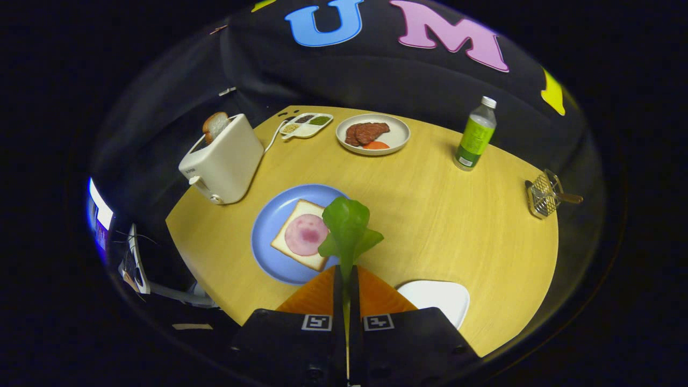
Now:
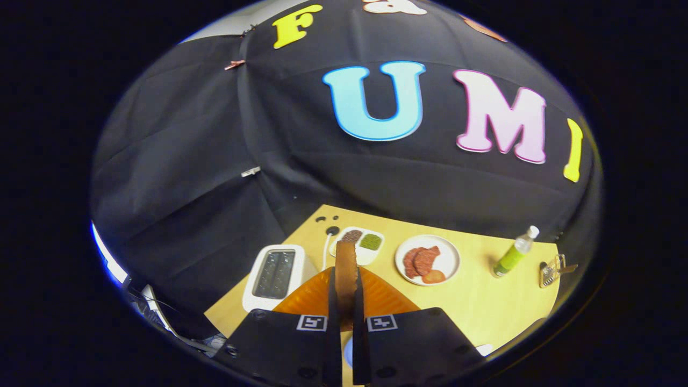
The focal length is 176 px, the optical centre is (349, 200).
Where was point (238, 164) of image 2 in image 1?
[216, 87]
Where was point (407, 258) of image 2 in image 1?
[350, 130]
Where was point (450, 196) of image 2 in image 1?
[401, 85]
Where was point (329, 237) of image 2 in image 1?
[283, 123]
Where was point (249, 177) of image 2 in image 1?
[226, 96]
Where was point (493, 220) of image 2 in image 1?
[456, 116]
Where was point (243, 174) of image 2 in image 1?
[220, 94]
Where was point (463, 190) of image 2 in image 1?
[414, 78]
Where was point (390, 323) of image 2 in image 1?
on the gripper
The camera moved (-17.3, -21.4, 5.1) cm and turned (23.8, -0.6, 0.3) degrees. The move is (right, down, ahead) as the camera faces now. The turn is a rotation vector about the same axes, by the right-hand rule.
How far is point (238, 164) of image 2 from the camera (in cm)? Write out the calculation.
Same point in image 1: (216, 87)
Lens distortion: too large to triangulate
Depth by eye ≈ 77.7 cm
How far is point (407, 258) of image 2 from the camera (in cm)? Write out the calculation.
Same point in image 1: (350, 130)
Lens distortion: too large to triangulate
Depth by eye ≈ 48.3 cm
